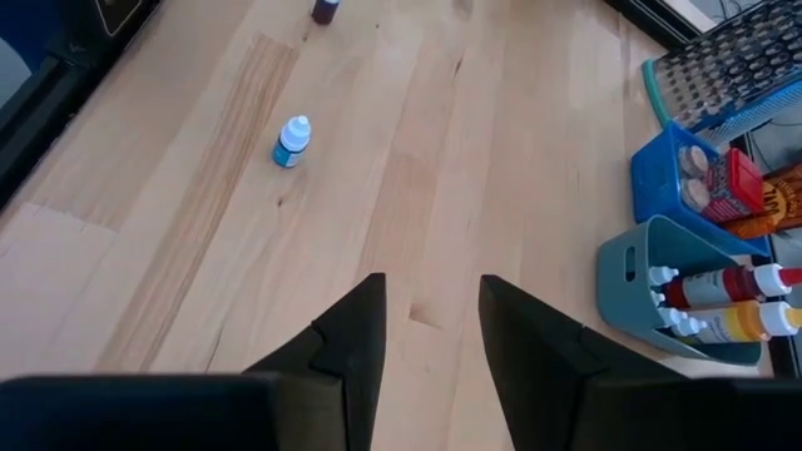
If the goal is clearance from the red-capped bottle @ column 736, row 283, is the correct sideways move for the gripper right or left?
Left.
Looking at the picture, would you say the blue bin @ column 656, row 164 is left or right of the small blue bottle @ column 296, row 132?
Right.
When the small blue bottle @ column 296, row 132 is moved to the red-capped bottle @ column 736, row 283, is the motion up or down in the image?
Down.
Using the red-capped bottle @ column 736, row 283 as the origin, is the blue bin @ column 656, row 164 up or down along the image's vertical axis?
Up.
If the small blue bottle @ column 296, row 132 were pushed to the red-capped bottle @ column 736, row 283, would it move closer to the viewer or farther from the viewer?
Farther.
